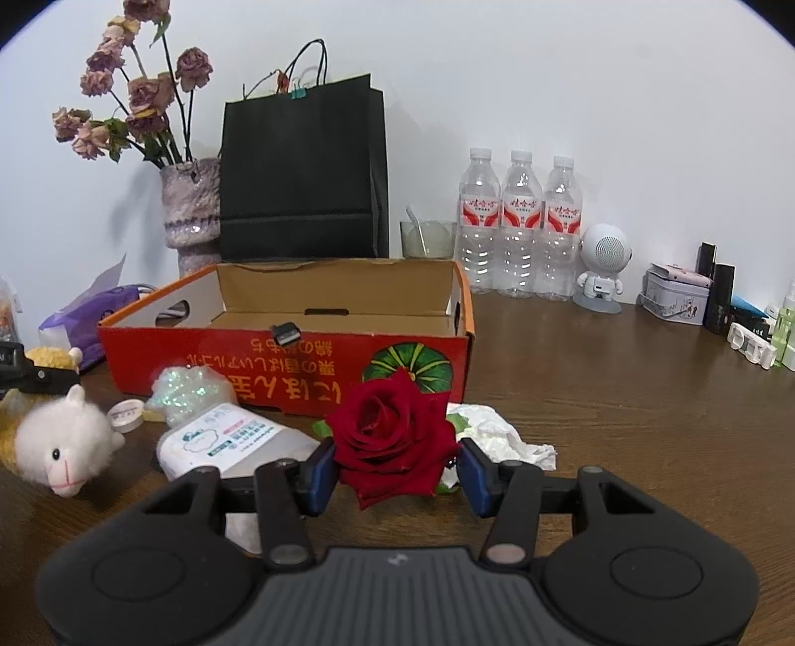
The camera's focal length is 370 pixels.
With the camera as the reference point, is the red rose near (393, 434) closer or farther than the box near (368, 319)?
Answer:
closer
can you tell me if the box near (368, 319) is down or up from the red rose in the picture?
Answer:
up
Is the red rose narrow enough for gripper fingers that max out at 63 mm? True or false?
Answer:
true
